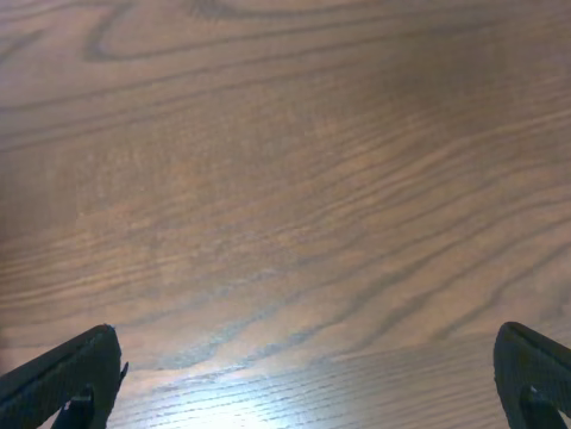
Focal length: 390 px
Input: Tell me how far it is between pixel (38, 275) and pixel (219, 360). Measure in centimetres. Answer in JSON.
Output: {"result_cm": 15.0}
Input: Estimate depth: pixel (217, 136). Measure in centimetres. Answer in JSON.
Output: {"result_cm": 27.4}
Input: Depth reading at pixel (543, 82)? Measure in centimetres. Answer in JSON.
Output: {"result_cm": 23.7}
Input: Pixel (200, 101) from pixel (249, 222), distance? Measure in centimetres. Answer in JSON.
Output: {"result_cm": 9.4}
Input: Work out how far pixel (200, 101) is from the camera's viewpoint. Measure in centimetres. Answer in JSON.
Output: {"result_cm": 27.9}
Input: depth of pixel (219, 360)
Measure in centimetres. Answer in JSON.
Output: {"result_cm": 26.0}
Input: How far is pixel (249, 222) from me, looking through this camera? Measure in centimetres. Answer in JSON.
Output: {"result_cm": 26.5}
